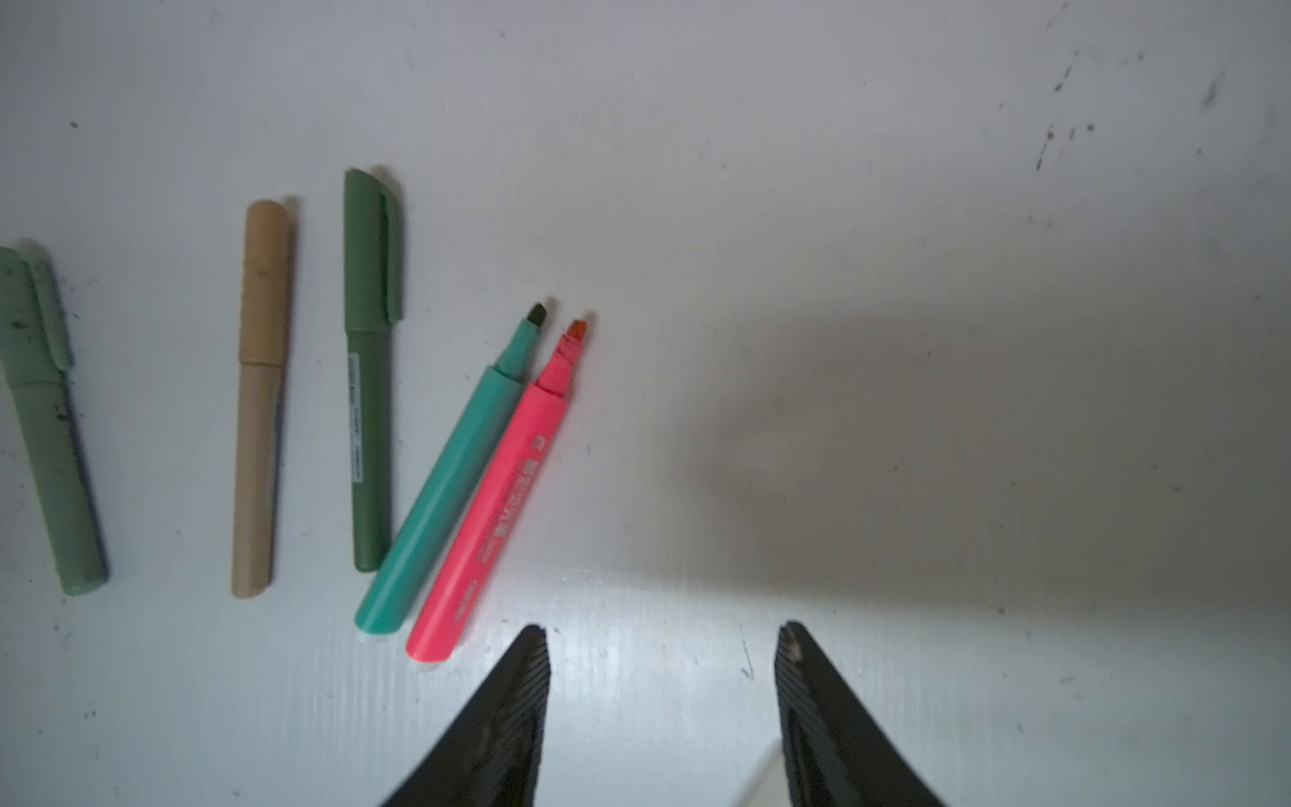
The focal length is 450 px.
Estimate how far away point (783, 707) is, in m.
0.099
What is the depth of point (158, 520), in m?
0.179
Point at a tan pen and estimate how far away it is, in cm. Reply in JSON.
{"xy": [266, 270], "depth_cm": 17.4}
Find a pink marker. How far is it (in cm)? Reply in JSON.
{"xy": [540, 413], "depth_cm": 15.5}
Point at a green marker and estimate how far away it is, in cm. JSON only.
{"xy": [481, 424], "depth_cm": 15.6}
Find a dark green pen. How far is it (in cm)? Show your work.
Position in the image: (374, 233)
Edge pixels: (373, 177), (373, 570)
Apparent size = 570 - 177 = 393 px
Real size ≈ 13.7 cm
Distance from the camera = focal length * real size / apparent size = 450 * 13.7 / 393 = 15.7 cm
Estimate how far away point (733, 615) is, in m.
0.156
